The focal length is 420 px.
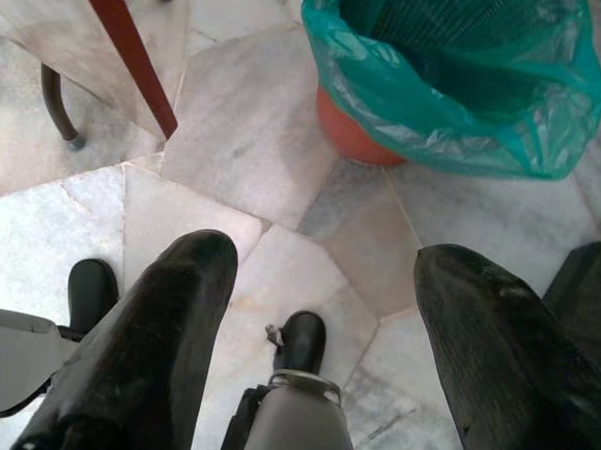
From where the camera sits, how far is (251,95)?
666mm

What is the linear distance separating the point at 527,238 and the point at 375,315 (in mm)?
285

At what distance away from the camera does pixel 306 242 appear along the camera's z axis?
2.150 ft

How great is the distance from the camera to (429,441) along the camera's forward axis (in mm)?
650

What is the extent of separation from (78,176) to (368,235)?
462 mm

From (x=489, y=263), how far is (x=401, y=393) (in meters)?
0.634

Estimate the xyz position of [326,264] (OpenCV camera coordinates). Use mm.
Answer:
(39, 62, 655)

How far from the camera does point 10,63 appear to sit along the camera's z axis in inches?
24.97

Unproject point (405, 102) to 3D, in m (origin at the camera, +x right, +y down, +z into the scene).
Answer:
(0.101, -0.119, 0.407)

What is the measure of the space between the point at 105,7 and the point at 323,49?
0.730ft

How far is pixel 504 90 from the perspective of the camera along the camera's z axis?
0.468 m

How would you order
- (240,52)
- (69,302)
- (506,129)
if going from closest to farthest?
1. (506,129)
2. (69,302)
3. (240,52)

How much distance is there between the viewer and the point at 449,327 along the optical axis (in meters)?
0.083

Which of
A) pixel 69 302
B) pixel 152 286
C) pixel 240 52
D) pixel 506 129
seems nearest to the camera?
pixel 152 286

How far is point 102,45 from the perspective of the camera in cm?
24.2

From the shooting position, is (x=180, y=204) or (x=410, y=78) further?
(x=180, y=204)

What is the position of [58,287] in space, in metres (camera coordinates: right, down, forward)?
(-0.371, 0.095, 0.620)

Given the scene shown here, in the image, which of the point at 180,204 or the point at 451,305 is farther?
the point at 180,204

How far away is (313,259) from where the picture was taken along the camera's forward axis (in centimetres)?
65.4

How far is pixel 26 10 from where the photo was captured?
0.812 feet

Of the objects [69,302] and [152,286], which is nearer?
[152,286]

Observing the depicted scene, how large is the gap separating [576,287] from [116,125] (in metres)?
0.735

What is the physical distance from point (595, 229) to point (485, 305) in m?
0.782
